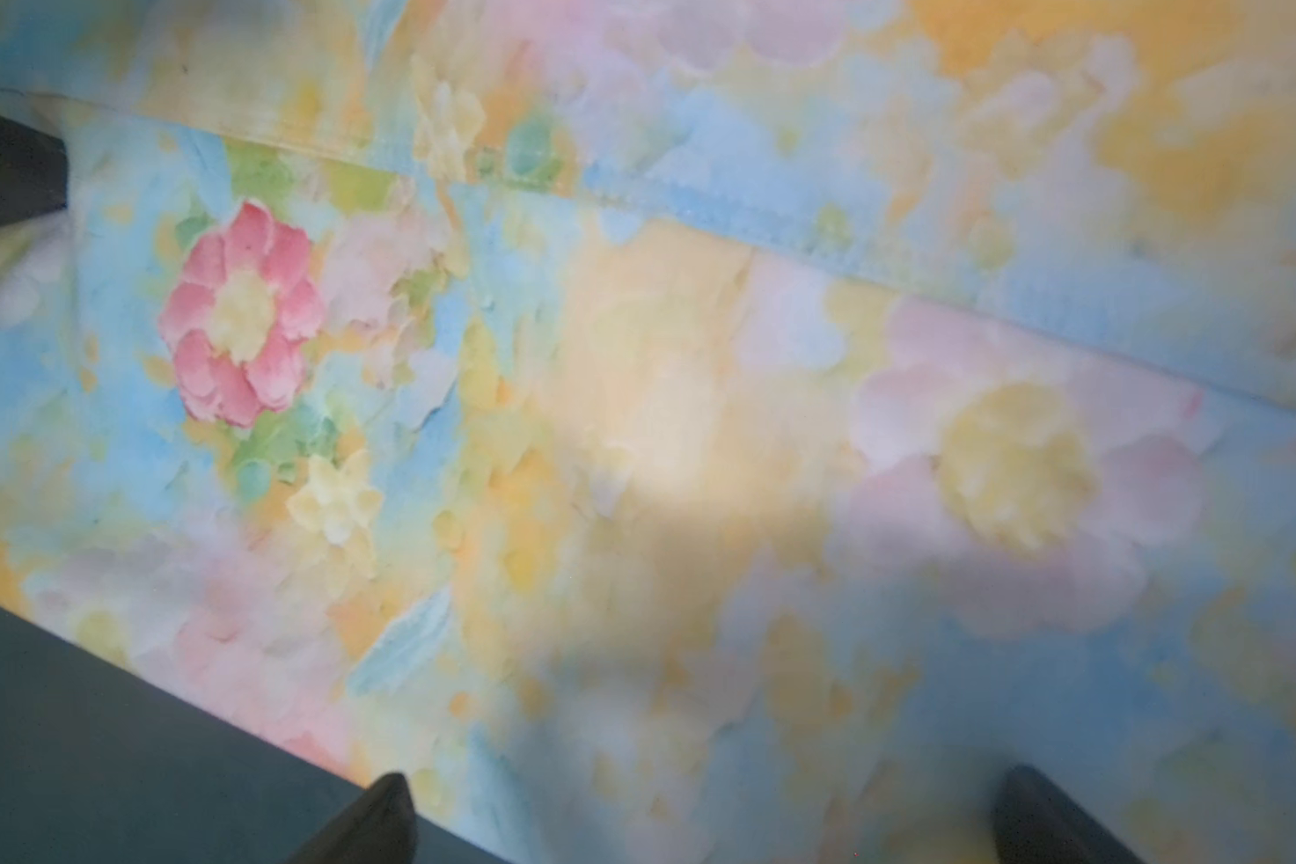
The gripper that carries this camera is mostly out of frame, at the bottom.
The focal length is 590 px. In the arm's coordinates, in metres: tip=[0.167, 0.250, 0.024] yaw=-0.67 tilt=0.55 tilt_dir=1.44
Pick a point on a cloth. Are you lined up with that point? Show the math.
Cloth: at (707, 402)
Spot straight below the gripper: (714, 769)
Error right in the image ≈ -0.002 m
Error up in the image ≈ 0.064 m
Image right, in the arm's axes = (cos(yaw), sin(yaw)) = (cos(-0.67), sin(-0.67)) = (0.784, -0.621)
Image up, in the arm's axes = (-sin(yaw), cos(yaw)) = (0.621, 0.784)
Move = error right * image right + error up * image up = -0.002 * (0.784, -0.621) + 0.064 * (0.621, 0.784) = (0.038, 0.051) m
Goal = tip + move = (0.167, 0.250) + (0.038, 0.051) = (0.205, 0.301) m
Length of the move = sqrt(0.038^2 + 0.051^2) = 0.064 m
Lined up (within 0.02 m)? 0.064 >= 0.02, so no
